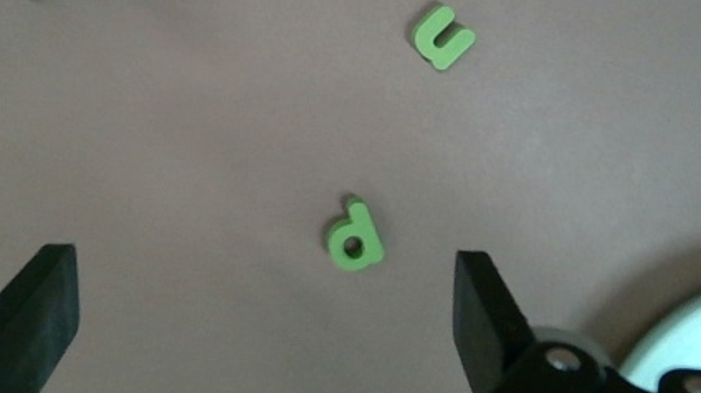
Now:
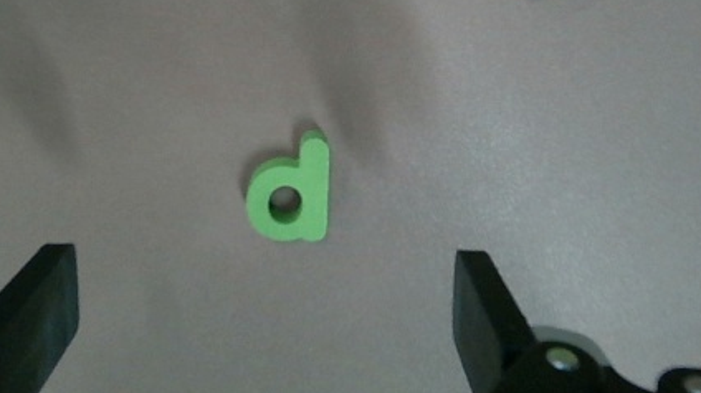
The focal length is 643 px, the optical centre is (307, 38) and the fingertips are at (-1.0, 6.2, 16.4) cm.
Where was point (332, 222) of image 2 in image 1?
[385, 247]
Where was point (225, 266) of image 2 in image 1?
[334, 296]
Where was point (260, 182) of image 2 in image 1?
[334, 239]
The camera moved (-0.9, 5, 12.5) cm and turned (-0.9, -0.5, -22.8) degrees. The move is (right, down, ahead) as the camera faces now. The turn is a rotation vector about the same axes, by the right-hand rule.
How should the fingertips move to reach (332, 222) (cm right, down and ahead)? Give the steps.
Match in image 1: (385, 247)
Lens distortion: small
Without the rotation = (385, 247) rotated by (0.9, 0.5, 22.8) degrees = (305, 251)
Shift in y = 251 - 222 = 29 px
Pixels from centre = 251 - 38 = 213 px
Depth = (focal length × move down - pixels from centre × move ahead) / shift = (643 × 5 - 213 × 12.5) / 29 = (3215 - 2662.5) / 29 = 552.5 / 29 = 19.1 cm
Right of the camera = (x - centre x) × depth / focal length = (332 - 307) × 19.1 / 643 = 0.7 cm
Down from the camera = (y - centre y) × depth / focal length = (222 - 38) × 19.1 / 643 = 5.5 cm
Offset = (right, down, depth) - fingertips = (0.7, 5.5, 19.1) - (-1.0, 6.2, 16.4) = (1.7, -0.7, 2.7) cm
If I closed now, would that point be between the fingertips? no
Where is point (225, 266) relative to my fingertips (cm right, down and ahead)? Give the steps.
Match in image 1: (334, 296)
Lens distortion: small, but there's too little parallax to triangulate reliably
Depth ≈ 20.5 cm
Right of the camera = (x - centre x) × depth / focal length = (225 - 307) × 20.5 / 643 = -2.6 cm
Down from the camera = (y - centre y) × depth / focal length = (266 - 38) × 20.5 / 643 = 7.3 cm
Offset = (right, down, depth) - fingertips = (-2.6, 7.3, 20.5) - (-1.0, 6.2, 16.4) = (-1.6, 1.1, 4.1) cm
If I closed now, would that point be between the fingertips? no
